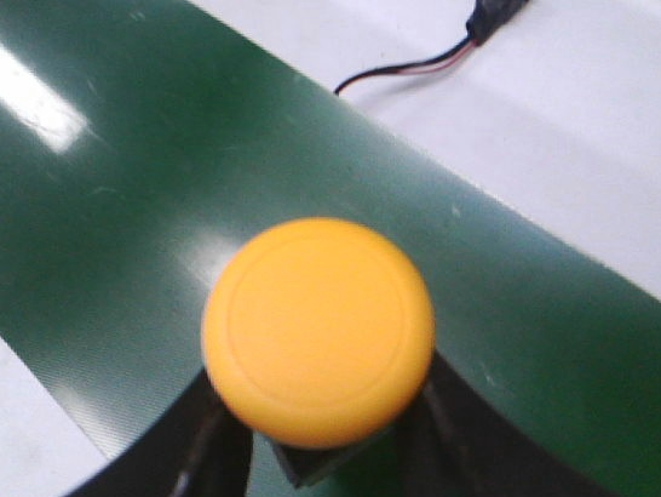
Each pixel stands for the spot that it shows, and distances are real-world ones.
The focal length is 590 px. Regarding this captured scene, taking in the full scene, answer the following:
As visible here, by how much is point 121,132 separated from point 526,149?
182 mm

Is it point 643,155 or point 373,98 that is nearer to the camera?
point 643,155

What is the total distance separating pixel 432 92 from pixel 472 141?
3.4 centimetres

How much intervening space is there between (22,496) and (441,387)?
0.833 ft

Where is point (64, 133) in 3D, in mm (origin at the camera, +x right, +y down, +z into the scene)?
(-109, -47, 241)

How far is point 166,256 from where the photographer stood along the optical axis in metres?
0.216

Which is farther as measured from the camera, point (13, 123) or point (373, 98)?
point (373, 98)

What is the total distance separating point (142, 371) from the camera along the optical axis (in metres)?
0.204

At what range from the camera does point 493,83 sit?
0.296 m

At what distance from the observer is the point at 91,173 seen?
0.233 metres

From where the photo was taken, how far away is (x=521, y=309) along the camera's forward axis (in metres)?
0.190

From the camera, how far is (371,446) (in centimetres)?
7.7

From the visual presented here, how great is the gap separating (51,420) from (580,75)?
297 mm

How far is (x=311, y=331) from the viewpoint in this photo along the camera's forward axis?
0.082 metres

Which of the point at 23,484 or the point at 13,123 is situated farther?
the point at 23,484

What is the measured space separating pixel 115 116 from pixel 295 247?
0.180 meters

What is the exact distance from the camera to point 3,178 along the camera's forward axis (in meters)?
0.239

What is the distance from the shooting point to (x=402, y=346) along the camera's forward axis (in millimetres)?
82

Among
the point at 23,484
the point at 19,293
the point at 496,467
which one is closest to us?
the point at 496,467

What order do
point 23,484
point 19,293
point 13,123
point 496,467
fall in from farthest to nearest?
point 23,484 > point 13,123 > point 19,293 > point 496,467

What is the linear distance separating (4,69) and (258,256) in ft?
0.755

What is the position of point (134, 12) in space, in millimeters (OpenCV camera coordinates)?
(-85, -103, 255)

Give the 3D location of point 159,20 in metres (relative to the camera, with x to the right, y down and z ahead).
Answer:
(-0.074, -0.098, 0.251)
